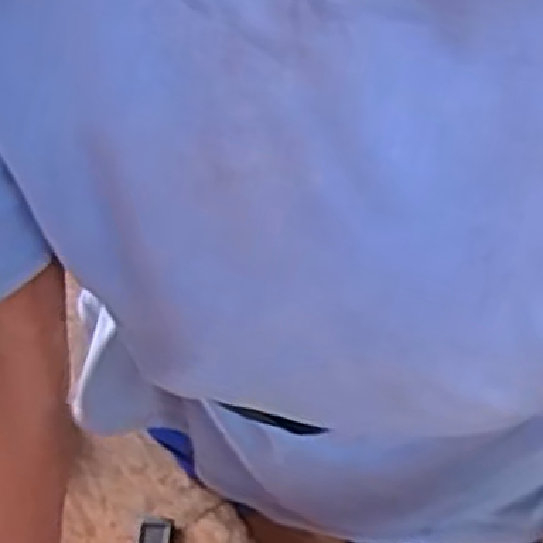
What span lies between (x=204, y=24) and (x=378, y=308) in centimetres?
14.2

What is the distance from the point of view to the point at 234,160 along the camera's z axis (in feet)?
0.975

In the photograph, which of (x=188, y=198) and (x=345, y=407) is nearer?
(x=188, y=198)

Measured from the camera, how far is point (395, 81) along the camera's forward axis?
0.262 m

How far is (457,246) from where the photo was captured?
0.315 meters

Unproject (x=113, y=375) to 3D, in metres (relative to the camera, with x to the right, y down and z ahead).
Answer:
(-0.097, 0.063, 0.599)

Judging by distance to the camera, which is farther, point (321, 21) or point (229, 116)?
point (229, 116)

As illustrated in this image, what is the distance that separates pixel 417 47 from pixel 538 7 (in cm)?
3.3

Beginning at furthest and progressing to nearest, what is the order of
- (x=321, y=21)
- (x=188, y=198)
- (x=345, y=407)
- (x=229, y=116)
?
(x=345, y=407), (x=188, y=198), (x=229, y=116), (x=321, y=21)

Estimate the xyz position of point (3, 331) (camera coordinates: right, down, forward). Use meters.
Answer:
(-0.120, 0.027, 0.436)

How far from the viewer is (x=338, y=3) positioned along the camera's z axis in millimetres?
244

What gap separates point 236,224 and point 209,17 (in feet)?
0.294

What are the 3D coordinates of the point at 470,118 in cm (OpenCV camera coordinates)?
(5.5, -4.2, 26.7)

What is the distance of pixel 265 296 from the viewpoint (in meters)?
0.359

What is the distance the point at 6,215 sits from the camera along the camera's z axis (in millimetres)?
357

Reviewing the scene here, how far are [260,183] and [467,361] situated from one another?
12.7 centimetres

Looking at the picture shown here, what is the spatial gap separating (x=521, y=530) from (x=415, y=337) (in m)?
0.337

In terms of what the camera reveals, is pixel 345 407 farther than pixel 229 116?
Yes

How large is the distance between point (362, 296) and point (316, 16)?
13.0 centimetres

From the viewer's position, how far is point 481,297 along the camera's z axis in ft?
1.107

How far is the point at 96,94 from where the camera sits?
0.282 m

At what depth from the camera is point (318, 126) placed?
28.0 cm

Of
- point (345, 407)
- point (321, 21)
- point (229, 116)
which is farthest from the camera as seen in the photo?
point (345, 407)
